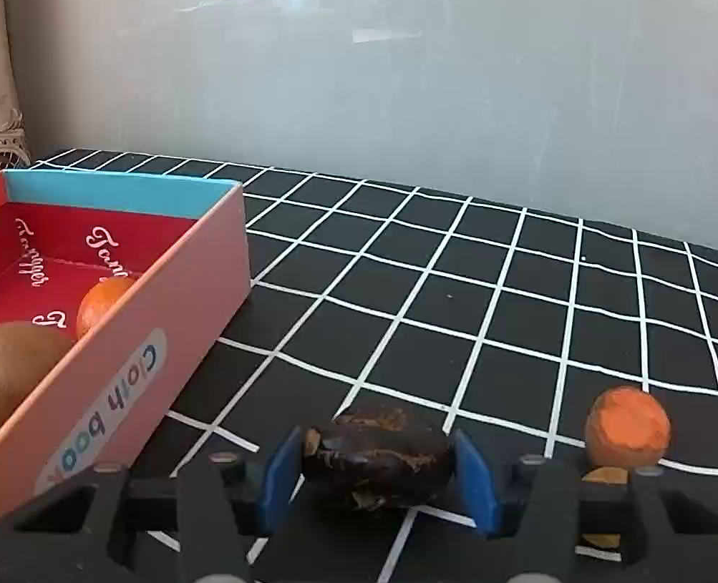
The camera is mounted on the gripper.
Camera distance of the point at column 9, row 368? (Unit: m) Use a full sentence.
The depth of the point at column 9, row 368 is 0.146 m.
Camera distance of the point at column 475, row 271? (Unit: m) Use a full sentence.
The depth of the point at column 475, row 271 is 0.284 m.
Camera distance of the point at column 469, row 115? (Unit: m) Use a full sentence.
The depth of the point at column 469, row 115 is 0.371 m.
